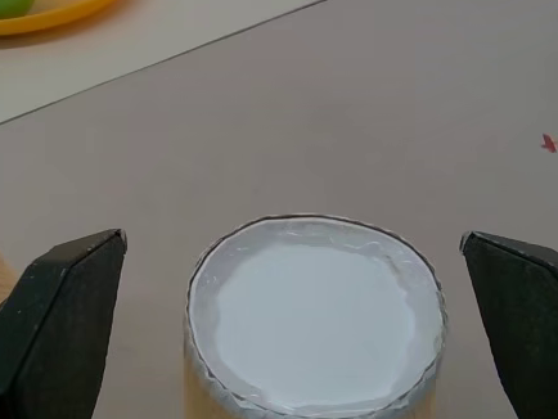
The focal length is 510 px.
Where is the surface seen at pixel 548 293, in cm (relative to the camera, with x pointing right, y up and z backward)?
(4.0, -1.3, -7.8)

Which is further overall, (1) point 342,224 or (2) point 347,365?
(1) point 342,224

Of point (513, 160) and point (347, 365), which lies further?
point (513, 160)

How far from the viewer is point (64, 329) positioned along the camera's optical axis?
0.069 meters

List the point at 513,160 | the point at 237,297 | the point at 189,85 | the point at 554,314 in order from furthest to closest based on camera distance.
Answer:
the point at 189,85, the point at 513,160, the point at 237,297, the point at 554,314

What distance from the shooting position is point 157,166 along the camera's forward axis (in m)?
0.262

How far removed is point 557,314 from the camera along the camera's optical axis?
7.5 centimetres

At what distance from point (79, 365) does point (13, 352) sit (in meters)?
0.016

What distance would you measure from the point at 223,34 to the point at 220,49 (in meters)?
0.024

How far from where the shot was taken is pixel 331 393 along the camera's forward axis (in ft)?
0.288

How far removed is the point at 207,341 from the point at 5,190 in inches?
7.83

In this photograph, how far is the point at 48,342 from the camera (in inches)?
2.51

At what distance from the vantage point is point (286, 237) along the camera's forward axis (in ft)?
0.370

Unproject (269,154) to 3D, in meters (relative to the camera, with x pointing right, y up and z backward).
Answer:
(-0.005, 0.029, -0.270)

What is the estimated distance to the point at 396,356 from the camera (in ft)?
0.308

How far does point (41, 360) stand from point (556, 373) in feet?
0.232

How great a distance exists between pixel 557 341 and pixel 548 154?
0.744 ft

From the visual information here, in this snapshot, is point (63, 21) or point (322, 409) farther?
point (63, 21)

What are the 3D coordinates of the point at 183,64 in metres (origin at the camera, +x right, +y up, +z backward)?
(-0.065, 0.098, -0.344)

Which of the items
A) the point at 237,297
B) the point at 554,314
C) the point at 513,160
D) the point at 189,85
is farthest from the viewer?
the point at 189,85

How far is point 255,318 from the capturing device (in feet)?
0.321

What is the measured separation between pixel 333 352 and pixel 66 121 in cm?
25.3

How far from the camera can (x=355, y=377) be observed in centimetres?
9.0
